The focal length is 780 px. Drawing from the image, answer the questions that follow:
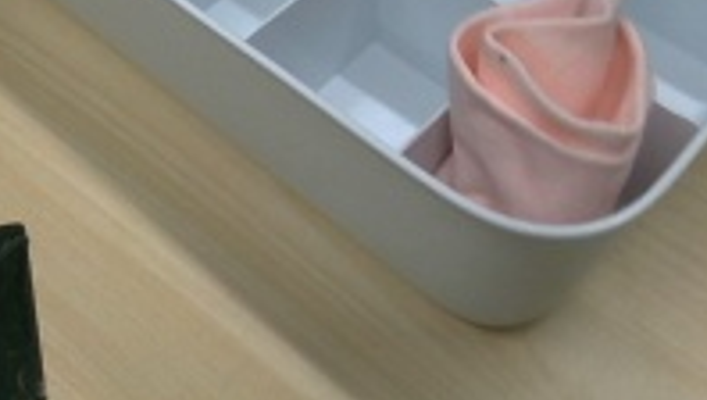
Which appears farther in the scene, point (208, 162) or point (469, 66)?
point (208, 162)

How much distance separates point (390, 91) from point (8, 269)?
22.6 cm

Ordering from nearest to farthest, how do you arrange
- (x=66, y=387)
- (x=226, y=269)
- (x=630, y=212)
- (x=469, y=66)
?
(x=630, y=212)
(x=469, y=66)
(x=66, y=387)
(x=226, y=269)

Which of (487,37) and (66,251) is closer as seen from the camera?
(487,37)

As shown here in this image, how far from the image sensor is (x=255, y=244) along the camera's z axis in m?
0.264

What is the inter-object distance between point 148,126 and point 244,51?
9.5cm

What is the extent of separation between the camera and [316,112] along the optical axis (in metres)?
0.200

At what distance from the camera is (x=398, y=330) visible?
25.0cm

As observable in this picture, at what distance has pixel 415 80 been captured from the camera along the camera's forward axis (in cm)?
29.8

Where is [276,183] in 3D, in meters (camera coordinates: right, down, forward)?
(-0.027, -0.006, 0.276)

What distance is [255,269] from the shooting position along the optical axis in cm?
25.9

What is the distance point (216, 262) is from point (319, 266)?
0.035m

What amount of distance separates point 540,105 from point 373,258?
95mm

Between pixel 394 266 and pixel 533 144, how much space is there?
0.077m

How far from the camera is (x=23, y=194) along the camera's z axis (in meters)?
0.272

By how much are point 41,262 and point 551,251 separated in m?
0.168

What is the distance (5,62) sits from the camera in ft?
0.990

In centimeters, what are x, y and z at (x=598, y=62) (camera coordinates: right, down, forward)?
(6.1, -3.4, 19.4)

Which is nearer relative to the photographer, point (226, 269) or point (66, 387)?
point (66, 387)

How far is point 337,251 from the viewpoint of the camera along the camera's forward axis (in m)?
0.263

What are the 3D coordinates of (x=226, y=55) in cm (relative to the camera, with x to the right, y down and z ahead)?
(-3.5, -4.0, 21.6)

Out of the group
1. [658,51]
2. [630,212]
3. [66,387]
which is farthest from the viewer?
[658,51]

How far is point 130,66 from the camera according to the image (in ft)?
0.992
